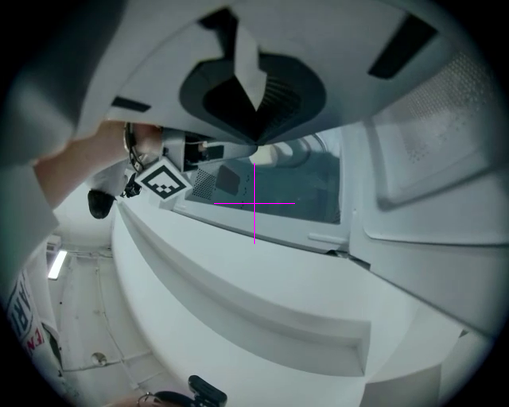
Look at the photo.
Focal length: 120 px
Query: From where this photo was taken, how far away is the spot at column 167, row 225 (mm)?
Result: 860
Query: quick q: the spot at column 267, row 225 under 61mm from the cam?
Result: No
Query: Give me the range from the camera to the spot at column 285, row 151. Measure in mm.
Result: 291
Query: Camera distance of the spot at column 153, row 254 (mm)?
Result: 829
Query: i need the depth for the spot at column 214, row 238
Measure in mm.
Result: 603
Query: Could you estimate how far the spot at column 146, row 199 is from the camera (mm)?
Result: 1268
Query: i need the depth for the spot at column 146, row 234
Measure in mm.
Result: 1088
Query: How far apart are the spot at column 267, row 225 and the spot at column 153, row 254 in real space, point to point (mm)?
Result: 1208
